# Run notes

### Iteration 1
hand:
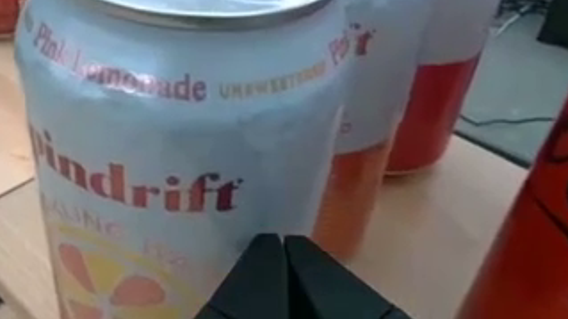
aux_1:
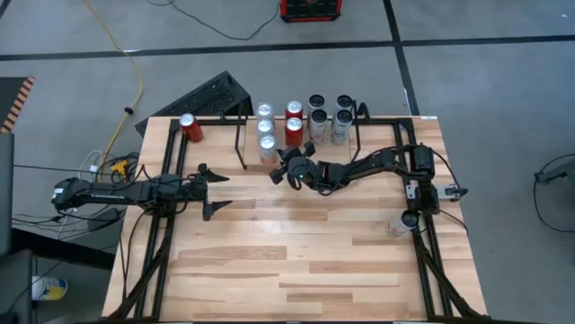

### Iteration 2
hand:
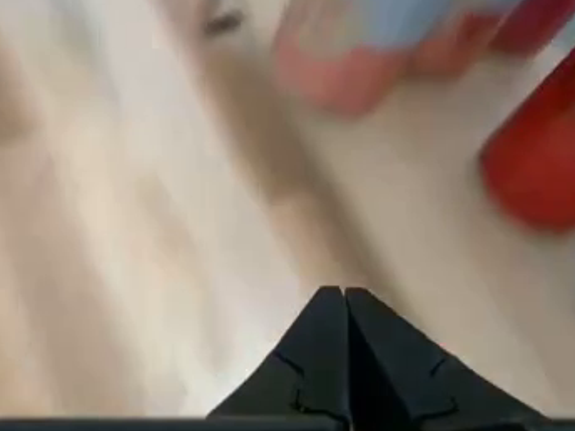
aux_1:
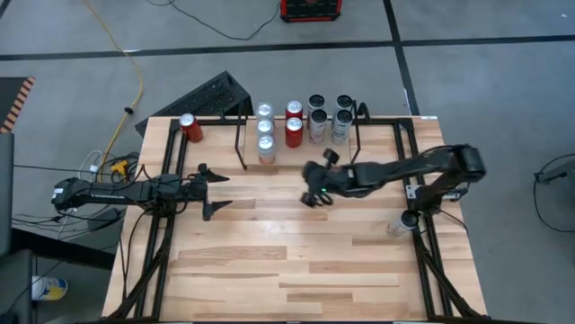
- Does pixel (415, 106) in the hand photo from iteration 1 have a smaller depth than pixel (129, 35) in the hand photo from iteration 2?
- Yes.
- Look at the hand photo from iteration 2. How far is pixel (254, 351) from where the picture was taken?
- ~264 mm.
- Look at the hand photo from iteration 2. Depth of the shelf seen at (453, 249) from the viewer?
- ~261 mm.
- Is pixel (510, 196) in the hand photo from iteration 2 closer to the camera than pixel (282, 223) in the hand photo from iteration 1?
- No.
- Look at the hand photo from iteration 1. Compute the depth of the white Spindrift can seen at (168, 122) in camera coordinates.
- ~89 mm.
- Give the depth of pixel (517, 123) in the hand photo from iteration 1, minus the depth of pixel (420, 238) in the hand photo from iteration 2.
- 1751 mm.
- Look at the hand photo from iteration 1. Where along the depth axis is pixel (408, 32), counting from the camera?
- ~153 mm.
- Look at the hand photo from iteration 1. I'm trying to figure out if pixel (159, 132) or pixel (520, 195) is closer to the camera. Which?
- Pixel (159, 132).
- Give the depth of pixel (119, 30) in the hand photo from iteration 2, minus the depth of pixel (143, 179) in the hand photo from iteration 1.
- 234 mm.
